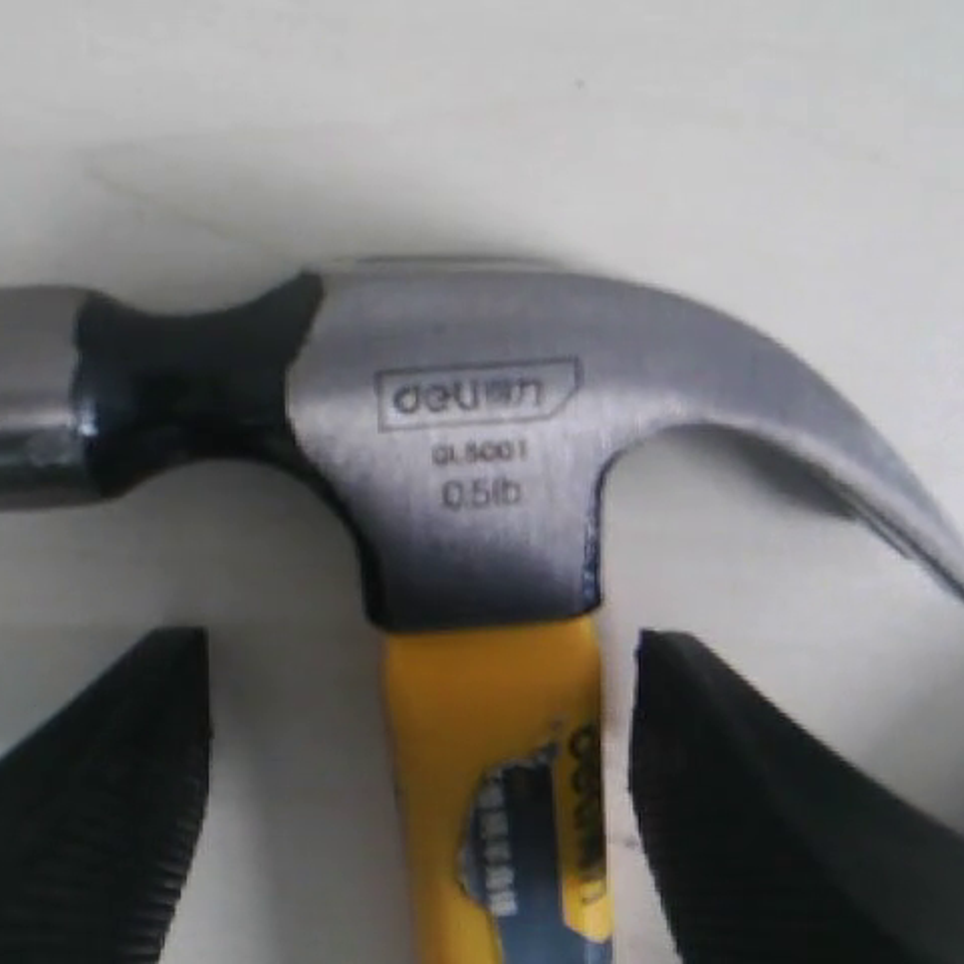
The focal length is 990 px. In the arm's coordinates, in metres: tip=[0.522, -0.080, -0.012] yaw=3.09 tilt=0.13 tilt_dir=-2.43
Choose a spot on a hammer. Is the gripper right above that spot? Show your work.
Hammer: at (454, 402)
Going straight down, the gripper lands at: (431, 700)
Gap right in the picture ≈ 0.000 m
Gap up in the picture ≈ 0.040 m
Picture right, in the arm's axes = (cos(yaw), sin(yaw)) = (cos(3.09), sin(3.09)) = (-0.999, 0.052)
Picture up, in the arm's axes = (-sin(yaw), cos(yaw)) = (-0.052, -0.999)
Move = gap right × picture right + gap up × picture up = 0.000 × (-0.999, 0.052) + 0.040 × (-0.052, -0.999) = (-0.002, -0.040) m
Target = tip + move = (0.522, -0.080) + (-0.002, -0.040) = (0.520, -0.120) m
Length of the move = √((-0.002)² + (-0.040)²) = 0.040 m
Lined up (within 0.02 m)? 0.040 ≥ 0.02, so no
